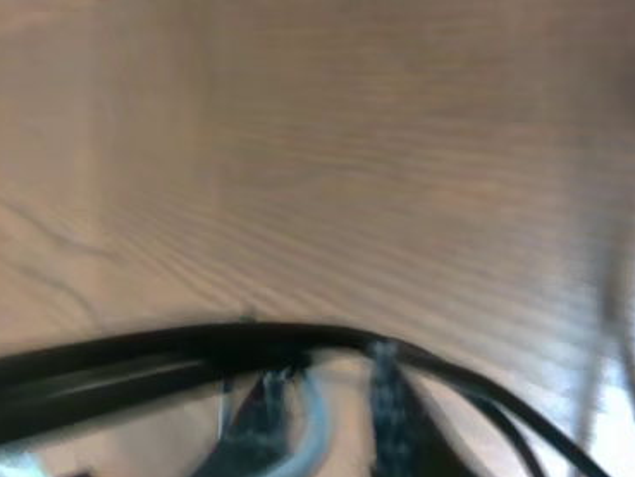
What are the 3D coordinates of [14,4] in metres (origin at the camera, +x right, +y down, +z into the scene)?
(-0.307, -0.237, 0.549)

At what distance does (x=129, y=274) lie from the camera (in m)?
0.384

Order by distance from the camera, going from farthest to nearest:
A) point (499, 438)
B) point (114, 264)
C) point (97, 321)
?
point (97, 321) > point (114, 264) > point (499, 438)

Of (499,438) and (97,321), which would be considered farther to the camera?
(97,321)

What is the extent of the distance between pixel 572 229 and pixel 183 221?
8.79 inches

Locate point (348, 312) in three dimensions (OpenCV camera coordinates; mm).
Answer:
(13, 30, 231)

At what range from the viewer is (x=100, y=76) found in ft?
1.312

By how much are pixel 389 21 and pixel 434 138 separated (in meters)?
0.049

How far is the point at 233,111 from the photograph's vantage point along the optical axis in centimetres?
28.0

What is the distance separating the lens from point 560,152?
161 mm

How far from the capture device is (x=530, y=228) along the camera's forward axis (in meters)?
0.170

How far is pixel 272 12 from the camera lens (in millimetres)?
252

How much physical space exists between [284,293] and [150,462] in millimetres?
199

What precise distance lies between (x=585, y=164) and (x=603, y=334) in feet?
0.158

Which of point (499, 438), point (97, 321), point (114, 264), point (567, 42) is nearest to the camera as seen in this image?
point (567, 42)

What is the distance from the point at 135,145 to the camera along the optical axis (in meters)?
0.366

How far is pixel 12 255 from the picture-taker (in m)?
0.609

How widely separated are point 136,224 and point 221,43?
145 millimetres

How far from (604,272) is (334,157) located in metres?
0.112

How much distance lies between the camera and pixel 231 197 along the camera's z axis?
28.7 cm

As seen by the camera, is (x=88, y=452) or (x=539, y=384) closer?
(x=539, y=384)

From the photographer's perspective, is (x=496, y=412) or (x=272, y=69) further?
(x=272, y=69)

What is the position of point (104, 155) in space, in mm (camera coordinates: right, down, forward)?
(-156, -61, 403)
